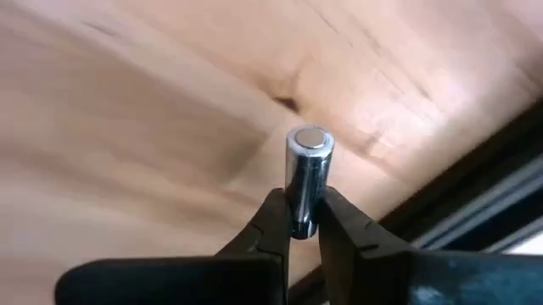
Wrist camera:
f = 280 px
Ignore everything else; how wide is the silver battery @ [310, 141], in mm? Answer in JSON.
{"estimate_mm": 13}

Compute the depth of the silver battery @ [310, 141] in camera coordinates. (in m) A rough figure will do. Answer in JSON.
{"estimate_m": 0.08}

